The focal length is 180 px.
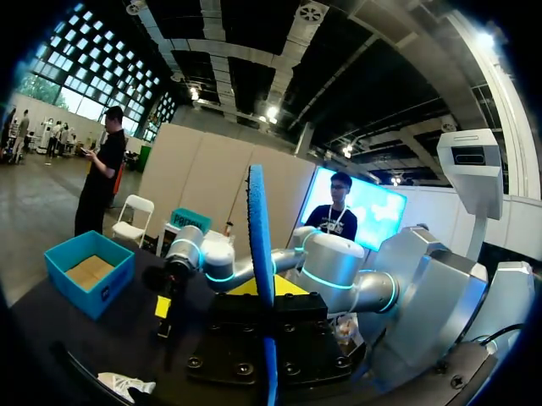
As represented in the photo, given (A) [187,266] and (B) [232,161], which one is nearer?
(A) [187,266]

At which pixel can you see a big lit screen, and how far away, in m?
(377, 216), 1.621 m

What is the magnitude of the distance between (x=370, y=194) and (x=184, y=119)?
751.3cm

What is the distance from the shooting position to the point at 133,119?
4902 millimetres

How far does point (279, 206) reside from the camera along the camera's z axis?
7.181 feet

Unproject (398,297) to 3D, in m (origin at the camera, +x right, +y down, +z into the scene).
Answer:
(0.356, 0.249, 0.353)

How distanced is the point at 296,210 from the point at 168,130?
215.2 centimetres

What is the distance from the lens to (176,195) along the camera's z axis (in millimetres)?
2185

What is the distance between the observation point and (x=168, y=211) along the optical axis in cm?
218.6

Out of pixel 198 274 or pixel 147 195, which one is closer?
pixel 198 274

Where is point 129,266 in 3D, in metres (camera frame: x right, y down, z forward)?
(-0.624, 0.262, 0.582)

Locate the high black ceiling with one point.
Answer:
(254, 76)

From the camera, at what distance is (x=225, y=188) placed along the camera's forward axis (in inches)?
86.32

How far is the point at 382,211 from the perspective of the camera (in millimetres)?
1594

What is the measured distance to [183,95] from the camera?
6.133 metres

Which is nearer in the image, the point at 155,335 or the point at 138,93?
the point at 155,335

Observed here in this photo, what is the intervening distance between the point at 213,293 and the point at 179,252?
21.22 inches

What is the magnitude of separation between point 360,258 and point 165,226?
5.949 feet

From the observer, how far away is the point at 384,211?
5.202ft
